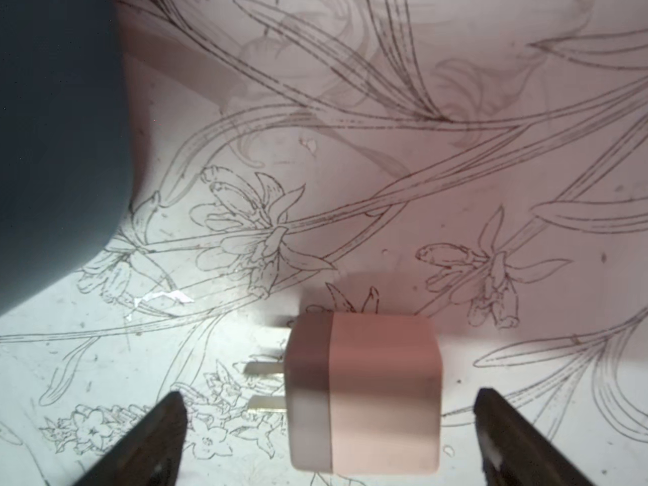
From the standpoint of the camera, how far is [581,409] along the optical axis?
0.398 ft

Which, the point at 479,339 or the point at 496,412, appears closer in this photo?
the point at 496,412

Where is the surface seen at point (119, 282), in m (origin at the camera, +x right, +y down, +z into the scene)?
(-0.077, 0.013, 0.130)

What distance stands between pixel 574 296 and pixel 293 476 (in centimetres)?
12.5

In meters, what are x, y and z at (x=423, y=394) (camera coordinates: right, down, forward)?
(0.027, 0.038, 0.094)

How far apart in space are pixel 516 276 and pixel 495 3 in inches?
3.02

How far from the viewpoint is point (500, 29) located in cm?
9.1

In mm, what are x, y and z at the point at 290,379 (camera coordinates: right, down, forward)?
(-9, 35, 98)

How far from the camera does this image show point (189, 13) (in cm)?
10.0

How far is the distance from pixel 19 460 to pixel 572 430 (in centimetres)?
23.5

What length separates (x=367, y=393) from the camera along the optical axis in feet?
0.31

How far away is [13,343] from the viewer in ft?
0.48

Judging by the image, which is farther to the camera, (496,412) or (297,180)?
(297,180)

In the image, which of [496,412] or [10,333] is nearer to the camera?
[496,412]

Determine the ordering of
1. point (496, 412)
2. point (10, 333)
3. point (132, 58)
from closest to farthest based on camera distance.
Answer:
point (496, 412) < point (132, 58) < point (10, 333)

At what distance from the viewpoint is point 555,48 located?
9.0 cm

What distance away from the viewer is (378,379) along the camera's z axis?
9.5 cm

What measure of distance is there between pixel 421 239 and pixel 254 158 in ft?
0.20

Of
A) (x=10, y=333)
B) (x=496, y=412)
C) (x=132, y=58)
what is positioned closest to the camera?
(x=496, y=412)

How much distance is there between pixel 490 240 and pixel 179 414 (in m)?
0.10

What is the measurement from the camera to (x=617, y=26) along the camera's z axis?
8.7cm

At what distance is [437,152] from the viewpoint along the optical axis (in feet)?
0.34

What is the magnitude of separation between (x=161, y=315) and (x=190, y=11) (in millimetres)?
99
